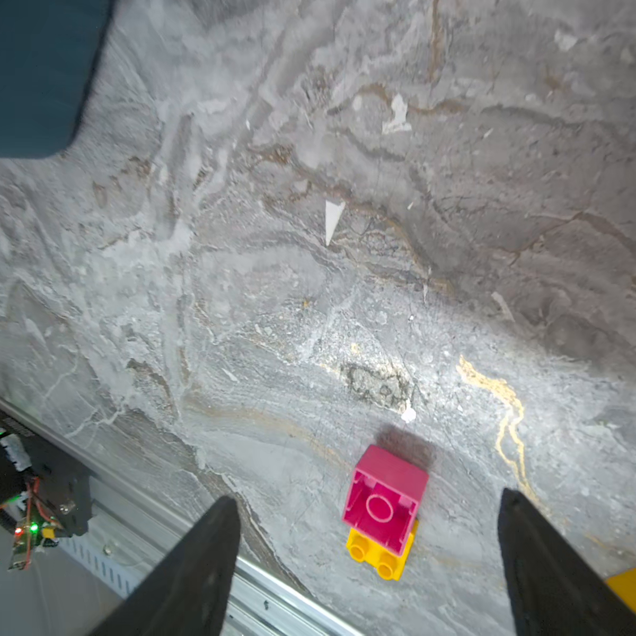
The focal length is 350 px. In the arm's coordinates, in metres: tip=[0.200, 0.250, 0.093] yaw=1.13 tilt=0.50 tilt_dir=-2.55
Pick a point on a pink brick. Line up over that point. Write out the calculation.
Pink brick: at (385, 498)
Spot straight below the gripper: (431, 393)
Gap right in the picture ≈ -0.014 m
Gap up in the picture ≈ -0.042 m
Picture right, in the arm's axes = (cos(yaw), sin(yaw)) = (cos(1.13), sin(1.13)) = (0.427, 0.904)
Picture up, in the arm's axes = (-sin(yaw), cos(yaw)) = (-0.904, 0.427)
Move = gap right × picture right + gap up × picture up = -0.014 × (0.427, 0.904) + (-0.042) × (-0.904, 0.427) = (0.032, -0.031) m
Goal = tip + move = (0.200, 0.250) + (0.032, -0.031) = (0.232, 0.219) m
Distance to move = √(0.032² + (-0.031)²) = 0.045 m
Lined up before moving (within 0.02 m)? 0.045 ≥ 0.02, so no
